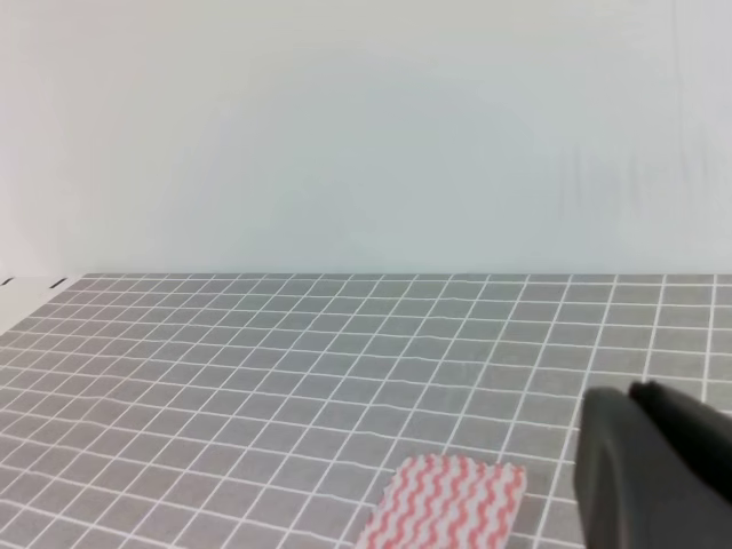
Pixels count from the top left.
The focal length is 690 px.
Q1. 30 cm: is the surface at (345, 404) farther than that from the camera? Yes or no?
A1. yes

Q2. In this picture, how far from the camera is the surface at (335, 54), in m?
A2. 0.687 m

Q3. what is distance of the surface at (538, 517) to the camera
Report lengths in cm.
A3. 47.9 cm

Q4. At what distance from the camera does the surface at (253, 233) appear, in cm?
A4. 86.0 cm

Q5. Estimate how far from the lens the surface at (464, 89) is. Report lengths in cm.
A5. 65.3 cm

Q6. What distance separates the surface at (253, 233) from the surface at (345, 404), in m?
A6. 0.306 m

